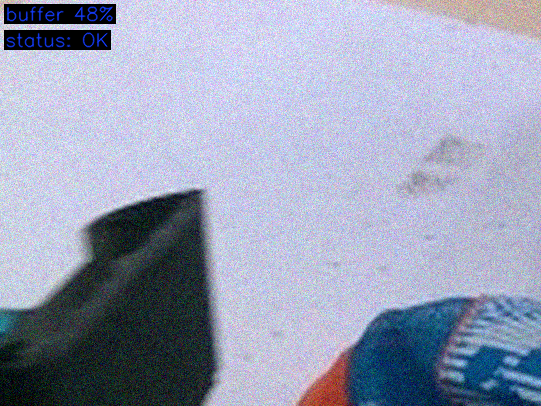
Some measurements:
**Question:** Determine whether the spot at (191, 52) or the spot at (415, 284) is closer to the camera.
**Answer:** Of the spot at (191, 52) and the spot at (415, 284), the camera is closer to the spot at (415, 284).

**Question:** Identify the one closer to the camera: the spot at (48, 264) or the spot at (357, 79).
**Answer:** Of the spot at (357, 79) and the spot at (48, 264), the one nearer the lens is the spot at (48, 264).

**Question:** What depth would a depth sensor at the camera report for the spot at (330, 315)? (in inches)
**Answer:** The distance from the camera to the spot at (330, 315) comes out to 12.9 inches.

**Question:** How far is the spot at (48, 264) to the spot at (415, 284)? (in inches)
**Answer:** The segment joining the spot at (48, 264) and the spot at (415, 284) has a length of 5.8 inches.

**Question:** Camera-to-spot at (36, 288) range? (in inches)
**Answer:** Along the camera's viewing axis, the spot at (36, 288) is 13.9 inches out.

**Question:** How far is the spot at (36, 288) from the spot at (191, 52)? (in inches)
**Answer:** The spot at (191, 52) lies at a distance from the spot at (36, 288) of about 7.5 inches.

